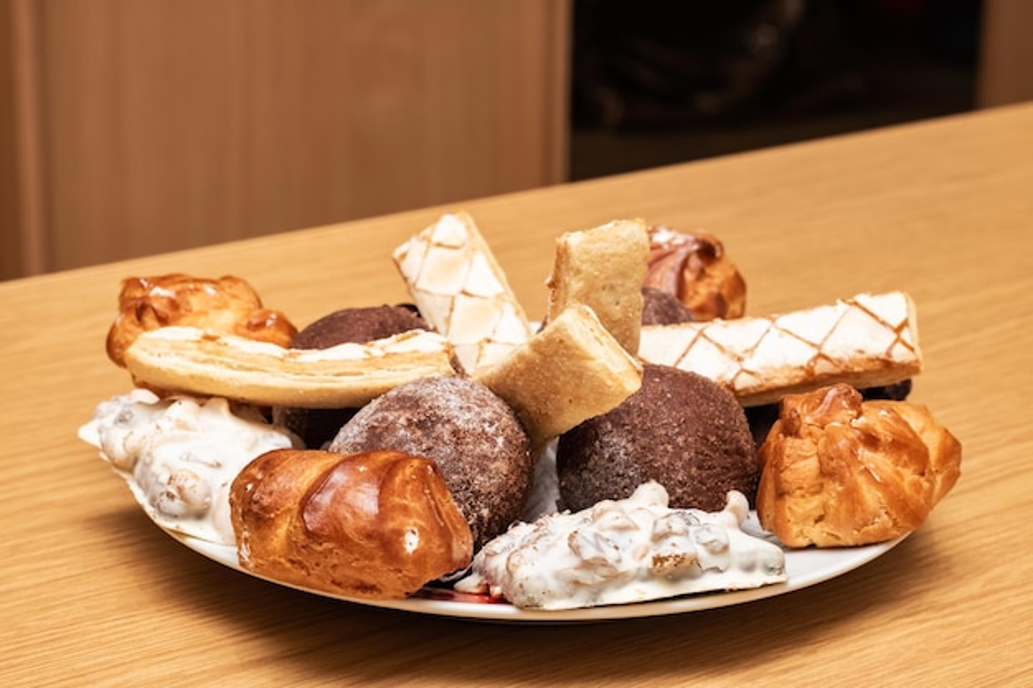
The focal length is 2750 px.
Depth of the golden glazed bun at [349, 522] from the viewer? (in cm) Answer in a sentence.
The golden glazed bun at [349, 522] appears at a camera distance of 87.2 cm.
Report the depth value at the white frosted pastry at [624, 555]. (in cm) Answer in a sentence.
The estimated depth of the white frosted pastry at [624, 555] from the camera is 87.8 cm.
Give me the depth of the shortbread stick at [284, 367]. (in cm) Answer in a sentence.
The depth of the shortbread stick at [284, 367] is 96.9 cm.
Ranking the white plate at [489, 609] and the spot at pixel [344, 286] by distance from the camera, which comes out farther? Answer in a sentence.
In terms of distance to the camera, between the white plate at [489, 609] and the spot at pixel [344, 286] the larger belongs to the spot at pixel [344, 286].
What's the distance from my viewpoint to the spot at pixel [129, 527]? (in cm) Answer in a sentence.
The spot at pixel [129, 527] appears at a camera distance of 102.3 cm.
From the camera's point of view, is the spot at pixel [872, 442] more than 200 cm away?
No.
